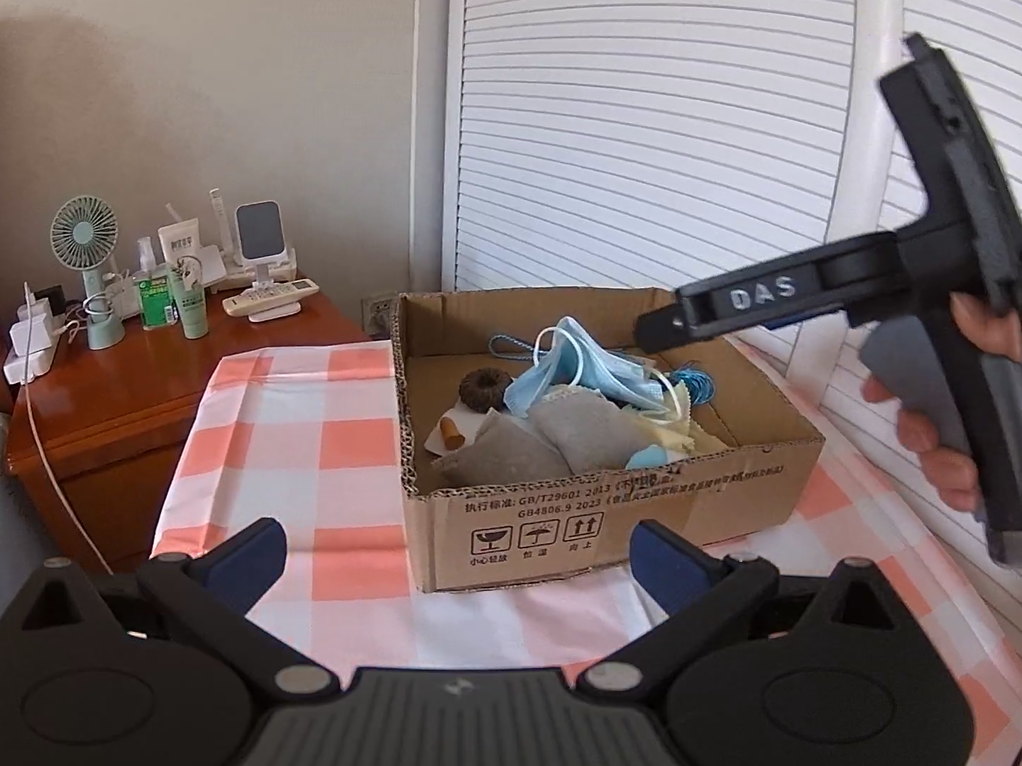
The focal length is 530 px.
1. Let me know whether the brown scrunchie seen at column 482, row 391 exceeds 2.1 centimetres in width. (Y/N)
Y
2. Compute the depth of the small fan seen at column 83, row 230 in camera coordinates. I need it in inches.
approx. 21.7 inches
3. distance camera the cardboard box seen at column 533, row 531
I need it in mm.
approx. 256 millimetres
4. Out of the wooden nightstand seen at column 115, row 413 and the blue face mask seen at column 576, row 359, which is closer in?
the blue face mask
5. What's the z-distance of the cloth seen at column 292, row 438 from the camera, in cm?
approx. 38.6 centimetres
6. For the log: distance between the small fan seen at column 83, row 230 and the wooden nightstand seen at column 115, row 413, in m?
approx. 0.274 metres
